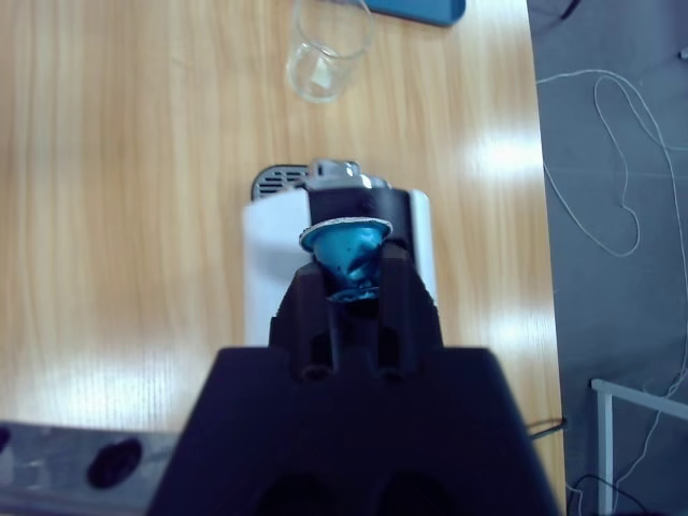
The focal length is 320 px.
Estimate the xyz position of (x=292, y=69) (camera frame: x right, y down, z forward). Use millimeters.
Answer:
(-61, -207, 323)

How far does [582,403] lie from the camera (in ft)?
4.948

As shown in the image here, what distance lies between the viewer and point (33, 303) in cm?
27.3

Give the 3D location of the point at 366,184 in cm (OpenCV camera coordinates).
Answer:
(0.6, -4.1, 14.6)

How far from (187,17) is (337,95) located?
0.542 ft

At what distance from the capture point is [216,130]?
324mm

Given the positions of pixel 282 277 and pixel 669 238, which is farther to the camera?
pixel 669 238

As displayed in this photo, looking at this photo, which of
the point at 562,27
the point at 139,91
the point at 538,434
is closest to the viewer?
the point at 139,91

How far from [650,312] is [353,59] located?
2153 millimetres

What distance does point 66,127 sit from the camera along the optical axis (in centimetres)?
28.2

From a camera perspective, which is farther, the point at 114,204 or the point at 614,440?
the point at 614,440

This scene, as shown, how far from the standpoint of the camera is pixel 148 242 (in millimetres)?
303

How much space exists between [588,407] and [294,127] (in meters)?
1.861

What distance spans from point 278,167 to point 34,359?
0.912 feet

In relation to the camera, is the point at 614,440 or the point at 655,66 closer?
the point at 614,440

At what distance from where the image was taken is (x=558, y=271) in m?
1.468

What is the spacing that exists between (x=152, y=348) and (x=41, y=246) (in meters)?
0.130

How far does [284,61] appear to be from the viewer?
0.346 metres

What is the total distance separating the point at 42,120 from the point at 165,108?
0.341ft

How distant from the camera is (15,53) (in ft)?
0.877

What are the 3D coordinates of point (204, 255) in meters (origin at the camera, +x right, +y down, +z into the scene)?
(-0.148, -0.018, 0.318)

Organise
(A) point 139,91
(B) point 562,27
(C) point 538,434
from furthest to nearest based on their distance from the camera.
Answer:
(B) point 562,27 → (C) point 538,434 → (A) point 139,91

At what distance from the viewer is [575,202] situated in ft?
4.942
